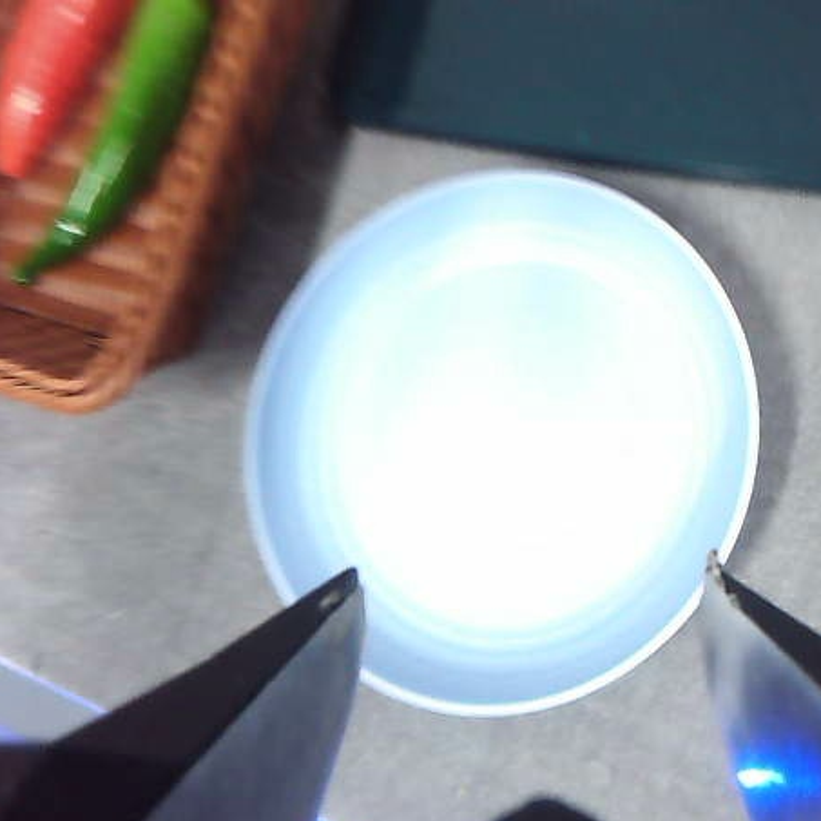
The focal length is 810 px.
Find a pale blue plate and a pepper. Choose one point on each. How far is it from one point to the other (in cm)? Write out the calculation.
Pale blue plate: at (502, 432), depth ~ 32.2 cm
Pepper: at (125, 133), depth ~ 35.0 cm
Offset in the image plane ~ 20.6 cm
Depth offset = 35.0 - 32.2 = 2.8 cm
Distance = sqrt(offset in the image plane**2 + depth offset**2) = sqrt(20.6**2 + 2.8**2) = 20.8 cm
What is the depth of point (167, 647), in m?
0.356
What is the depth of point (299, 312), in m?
0.326
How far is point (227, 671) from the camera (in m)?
0.094
